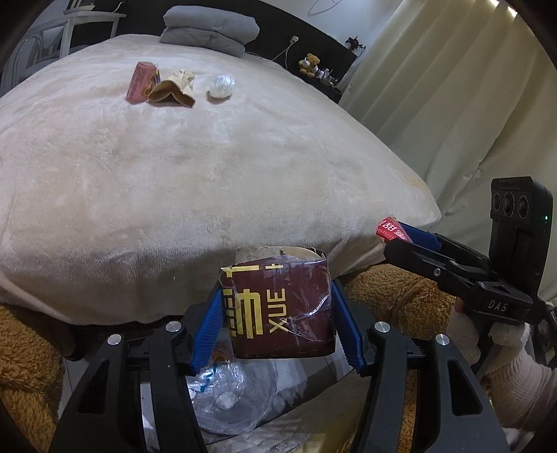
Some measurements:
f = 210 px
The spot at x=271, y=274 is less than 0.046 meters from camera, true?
No
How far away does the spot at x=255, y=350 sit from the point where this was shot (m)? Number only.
0.094
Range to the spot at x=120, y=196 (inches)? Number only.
5.9
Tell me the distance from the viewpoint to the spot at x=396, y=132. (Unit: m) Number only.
1.315
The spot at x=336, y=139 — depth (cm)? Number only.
47.0
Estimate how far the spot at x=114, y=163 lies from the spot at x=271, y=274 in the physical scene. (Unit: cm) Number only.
18.8
